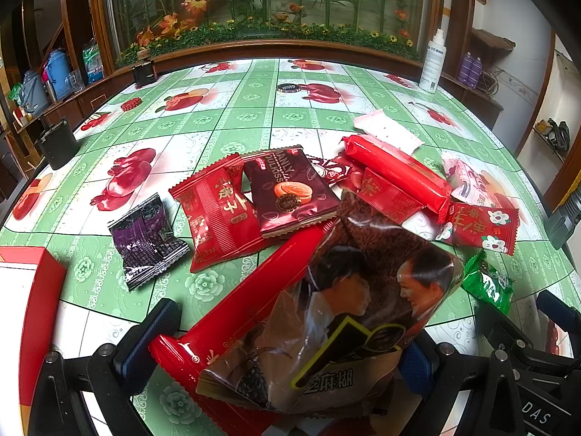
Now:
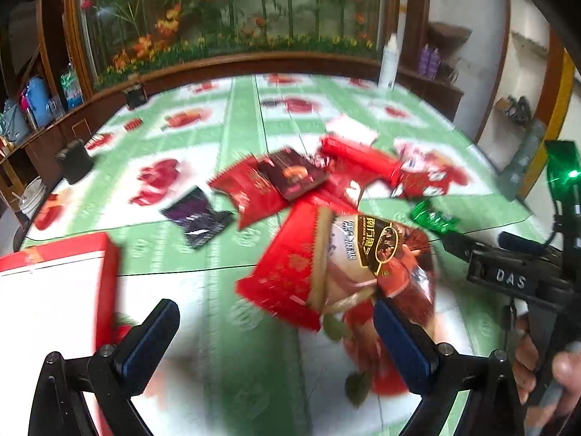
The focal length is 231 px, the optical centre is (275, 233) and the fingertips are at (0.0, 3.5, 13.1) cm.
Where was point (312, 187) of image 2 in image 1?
[314, 222]
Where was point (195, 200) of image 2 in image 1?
[142, 219]
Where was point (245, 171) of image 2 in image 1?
[217, 183]
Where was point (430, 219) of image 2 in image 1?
[483, 285]
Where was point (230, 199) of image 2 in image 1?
[189, 223]
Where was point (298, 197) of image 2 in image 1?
[289, 233]
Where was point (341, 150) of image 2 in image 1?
[372, 157]
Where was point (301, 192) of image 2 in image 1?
[294, 226]
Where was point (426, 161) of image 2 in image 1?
[481, 190]
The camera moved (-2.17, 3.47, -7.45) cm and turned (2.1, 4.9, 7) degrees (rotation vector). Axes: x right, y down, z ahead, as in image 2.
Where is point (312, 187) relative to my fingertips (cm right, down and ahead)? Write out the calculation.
Match in image 1: (314, 222)
Lens distortion: small
Corrected for the turn = (314, 222) rotated by (-2.1, -4.9, -7) degrees = (293, 227)
Parallax in y = 227 - 187 = 40 px
Pixels from centre = 227 - 233 = -6 px
Depth = (focal length × move down - pixels from centre × move ahead) / parallax = (231 × 3.47 - (-6) × (-7.45)) / 40 = (801.57 - 44.7) / 40 = 756.87 / 40 = 18.9 cm
Right of the camera = (x - centre x) × depth / focal length = (312 - 275) × 18.9 / 231 = 3.0 cm
Down from the camera = (y - centre y) × depth / focal length = (187 - 233) × 18.9 / 231 = -3.8 cm
From the fingertips = (right, down, depth) - fingertips = (3.0, -3.8, 18.9) - (0.0, 3.5, 13.1) = (3.0, -7.3, 5.8) cm
Between the fingers? no
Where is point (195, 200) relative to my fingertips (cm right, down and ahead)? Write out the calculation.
Match in image 1: (142, 219)
Lens distortion: too large to triangulate
Depth by eye ≈ 19.9 cm
Right of the camera ≈ -7.3 cm
Down from the camera ≈ -3.0 cm
From the fingertips = (right, down, depth) - fingertips = (-7.3, -3.0, 19.9) - (0.0, 3.5, 13.1) = (-7.3, -6.5, 6.8) cm
Between the fingers? no
